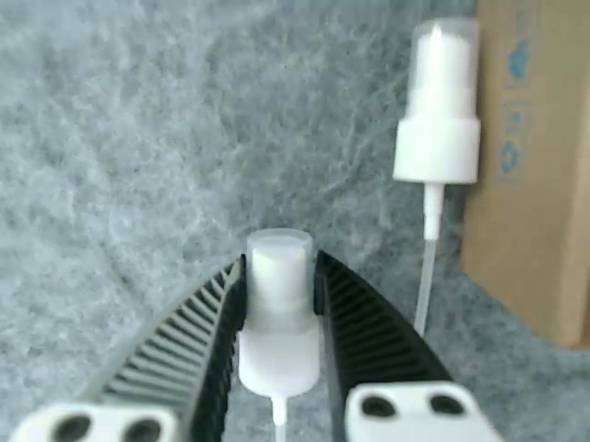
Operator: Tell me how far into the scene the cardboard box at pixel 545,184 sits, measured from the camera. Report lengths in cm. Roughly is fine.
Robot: 8
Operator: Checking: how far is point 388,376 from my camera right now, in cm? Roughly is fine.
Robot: 8
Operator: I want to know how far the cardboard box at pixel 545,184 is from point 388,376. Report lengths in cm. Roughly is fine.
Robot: 5
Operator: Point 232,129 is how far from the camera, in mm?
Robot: 121
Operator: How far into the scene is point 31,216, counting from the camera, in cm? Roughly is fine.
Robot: 13
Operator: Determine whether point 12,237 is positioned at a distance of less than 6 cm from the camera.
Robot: No
